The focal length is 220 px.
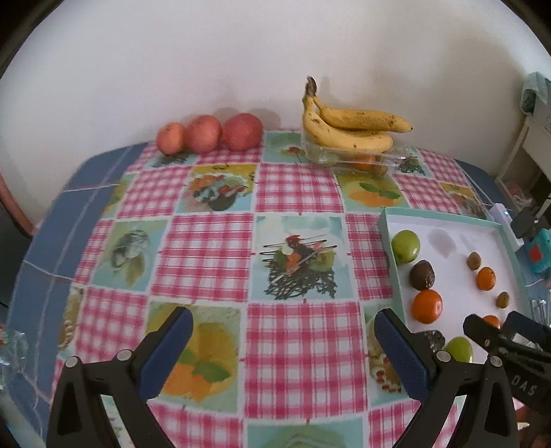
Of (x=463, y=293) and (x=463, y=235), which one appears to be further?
(x=463, y=235)

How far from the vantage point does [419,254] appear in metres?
0.247

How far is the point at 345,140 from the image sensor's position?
12.22 inches

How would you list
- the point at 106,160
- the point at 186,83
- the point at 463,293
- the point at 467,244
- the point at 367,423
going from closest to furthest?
the point at 367,423, the point at 463,293, the point at 467,244, the point at 186,83, the point at 106,160

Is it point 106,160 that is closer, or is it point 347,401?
point 347,401

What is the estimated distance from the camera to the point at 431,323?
0.621 feet

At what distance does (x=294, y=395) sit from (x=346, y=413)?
5.7cm

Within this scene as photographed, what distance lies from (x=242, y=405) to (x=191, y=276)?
0.508 ft

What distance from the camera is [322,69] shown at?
356 mm

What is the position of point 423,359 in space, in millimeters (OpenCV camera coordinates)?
(55, 48, 55)

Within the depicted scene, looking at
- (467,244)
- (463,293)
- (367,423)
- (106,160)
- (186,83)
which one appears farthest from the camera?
(106,160)

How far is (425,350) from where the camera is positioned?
0.059 metres

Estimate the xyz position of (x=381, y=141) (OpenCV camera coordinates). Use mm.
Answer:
(176, -143, 321)

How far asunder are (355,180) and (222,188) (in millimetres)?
214

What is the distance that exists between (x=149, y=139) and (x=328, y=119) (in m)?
0.436

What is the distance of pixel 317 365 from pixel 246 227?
0.608ft

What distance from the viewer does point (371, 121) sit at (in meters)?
0.324

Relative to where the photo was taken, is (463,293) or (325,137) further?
(325,137)

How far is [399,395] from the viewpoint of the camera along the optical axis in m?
0.146

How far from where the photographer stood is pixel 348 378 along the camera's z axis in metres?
0.167

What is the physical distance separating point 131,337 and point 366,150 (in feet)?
1.367

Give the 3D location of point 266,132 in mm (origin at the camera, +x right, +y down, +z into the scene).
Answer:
(-21, -201, 453)

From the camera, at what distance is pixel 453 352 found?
0.475ft
